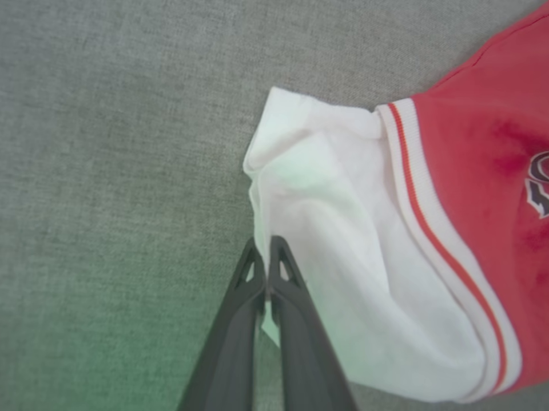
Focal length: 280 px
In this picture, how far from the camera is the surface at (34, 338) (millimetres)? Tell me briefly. In this image, the depth of the surface at (34, 338) is roughly 88 millimetres.
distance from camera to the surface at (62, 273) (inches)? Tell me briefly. From where the picture was taken, the surface at (62, 273) is about 3.6 inches away.
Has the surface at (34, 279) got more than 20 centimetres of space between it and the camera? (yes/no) No.
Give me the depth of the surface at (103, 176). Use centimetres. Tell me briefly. The range from the camera to the surface at (103, 176) is 9.8 centimetres.
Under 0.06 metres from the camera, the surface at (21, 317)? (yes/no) No.
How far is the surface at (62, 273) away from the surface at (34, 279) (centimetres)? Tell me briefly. The surface at (62, 273) and the surface at (34, 279) are 0.9 centimetres apart.
